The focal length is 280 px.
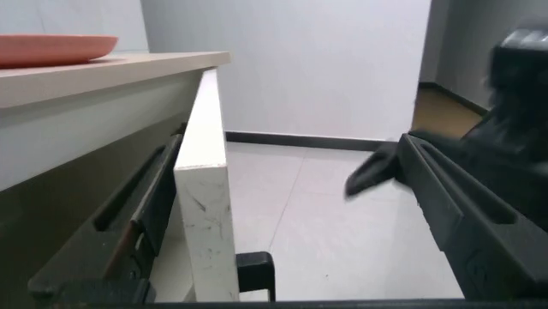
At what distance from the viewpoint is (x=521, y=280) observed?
6.3cm

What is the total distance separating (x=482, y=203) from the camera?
8.3 cm

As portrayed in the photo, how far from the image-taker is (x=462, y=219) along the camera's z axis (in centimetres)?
8.1

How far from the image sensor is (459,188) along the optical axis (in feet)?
0.292

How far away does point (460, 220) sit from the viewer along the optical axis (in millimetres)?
82

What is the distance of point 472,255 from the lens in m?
0.079

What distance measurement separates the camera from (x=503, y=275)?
2.69 inches
